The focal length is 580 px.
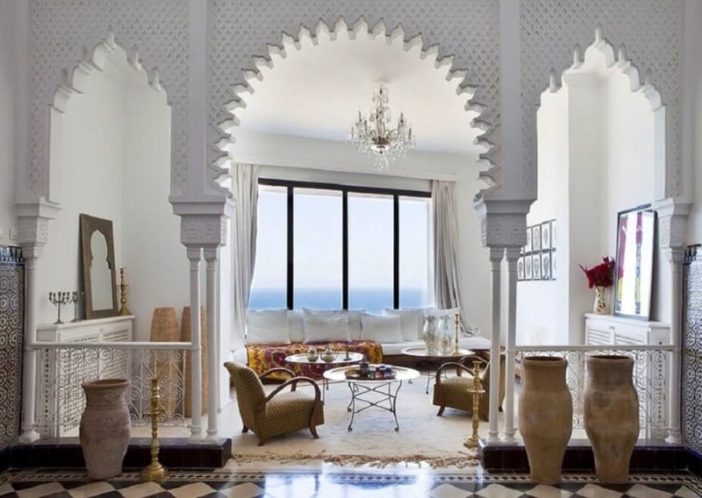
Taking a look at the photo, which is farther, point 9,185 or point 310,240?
point 310,240

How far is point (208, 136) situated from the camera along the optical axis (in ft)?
14.9

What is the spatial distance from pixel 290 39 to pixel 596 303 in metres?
4.22

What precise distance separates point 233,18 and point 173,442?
336 centimetres

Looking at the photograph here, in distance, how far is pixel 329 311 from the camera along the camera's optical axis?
9.30 m

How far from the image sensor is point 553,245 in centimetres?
747

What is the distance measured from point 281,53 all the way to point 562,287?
419 centimetres

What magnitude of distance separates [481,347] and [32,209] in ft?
22.3

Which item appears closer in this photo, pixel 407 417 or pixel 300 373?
pixel 407 417

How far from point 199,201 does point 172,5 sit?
5.12ft

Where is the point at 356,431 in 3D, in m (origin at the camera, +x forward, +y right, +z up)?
(5.74, 0.06, -1.81)

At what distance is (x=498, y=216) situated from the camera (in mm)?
4512

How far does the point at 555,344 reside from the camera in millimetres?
7066

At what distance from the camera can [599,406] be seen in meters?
4.12

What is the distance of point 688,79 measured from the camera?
14.7 ft

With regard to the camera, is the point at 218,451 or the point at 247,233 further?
the point at 247,233

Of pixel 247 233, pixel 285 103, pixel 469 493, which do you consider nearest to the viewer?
pixel 469 493

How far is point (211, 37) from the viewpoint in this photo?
4555mm

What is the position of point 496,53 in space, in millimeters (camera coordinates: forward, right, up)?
(4527, 1133, 1523)

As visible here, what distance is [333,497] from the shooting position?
395 cm

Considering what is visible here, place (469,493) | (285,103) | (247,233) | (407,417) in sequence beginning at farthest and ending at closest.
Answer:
(247,233) → (285,103) → (407,417) → (469,493)

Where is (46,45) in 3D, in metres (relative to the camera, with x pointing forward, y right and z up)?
(4.58, -2.40, 1.61)

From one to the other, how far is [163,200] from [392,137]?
2.76 m
